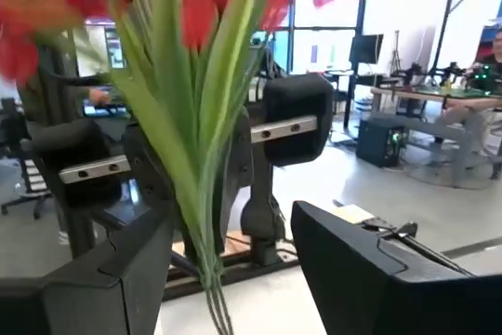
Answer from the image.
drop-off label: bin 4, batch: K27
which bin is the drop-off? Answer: bin 4
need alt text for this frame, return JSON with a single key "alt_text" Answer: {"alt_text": "Red flowers with long green stems seen up close between two black gripper jaws, with a workshop-like room behind"}
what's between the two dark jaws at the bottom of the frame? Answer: green flower stems
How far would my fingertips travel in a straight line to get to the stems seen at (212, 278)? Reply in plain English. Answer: The fingertips are 4.6 cm from the stems seen at (212, 278).
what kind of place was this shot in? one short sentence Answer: It's an indoor lab or workshop space with desks, equipment and large windows.
